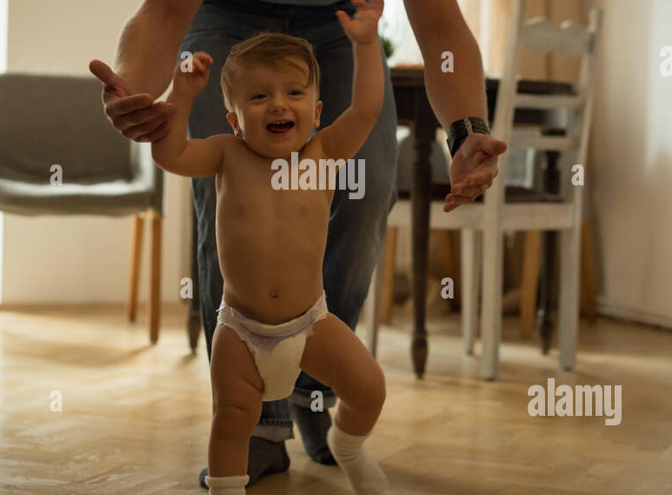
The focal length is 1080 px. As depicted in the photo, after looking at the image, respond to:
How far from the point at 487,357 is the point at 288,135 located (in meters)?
1.56

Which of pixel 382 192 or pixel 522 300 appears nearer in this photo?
pixel 382 192

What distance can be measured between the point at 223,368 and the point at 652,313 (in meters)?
2.76

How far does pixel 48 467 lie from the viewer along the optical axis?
6.21 ft

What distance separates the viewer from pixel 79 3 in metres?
4.02

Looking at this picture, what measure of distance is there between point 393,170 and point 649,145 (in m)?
2.34

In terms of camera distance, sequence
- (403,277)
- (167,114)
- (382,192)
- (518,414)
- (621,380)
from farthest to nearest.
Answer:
(403,277) → (621,380) → (518,414) → (382,192) → (167,114)

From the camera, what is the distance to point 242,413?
1.49 m

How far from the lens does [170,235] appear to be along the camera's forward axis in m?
4.16

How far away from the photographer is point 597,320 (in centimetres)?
407

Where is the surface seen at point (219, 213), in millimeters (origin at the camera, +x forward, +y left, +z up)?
(1503, 162, 47)

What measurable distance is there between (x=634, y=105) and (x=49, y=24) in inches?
86.3

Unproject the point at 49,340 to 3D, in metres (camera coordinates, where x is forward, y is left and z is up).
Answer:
(3.32, 0.88, -0.28)

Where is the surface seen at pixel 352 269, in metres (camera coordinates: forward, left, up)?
(1.86, -0.03, -0.04)

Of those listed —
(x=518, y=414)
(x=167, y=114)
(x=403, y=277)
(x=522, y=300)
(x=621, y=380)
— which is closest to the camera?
(x=167, y=114)

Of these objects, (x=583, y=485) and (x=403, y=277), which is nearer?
(x=583, y=485)

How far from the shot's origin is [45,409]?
7.82 ft

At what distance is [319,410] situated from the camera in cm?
196

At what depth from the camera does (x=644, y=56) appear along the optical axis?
157 inches

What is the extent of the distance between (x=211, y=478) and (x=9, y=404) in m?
1.05

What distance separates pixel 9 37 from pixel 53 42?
0.16 metres

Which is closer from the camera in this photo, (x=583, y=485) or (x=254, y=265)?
(x=254, y=265)

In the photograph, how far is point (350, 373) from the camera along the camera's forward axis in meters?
1.52
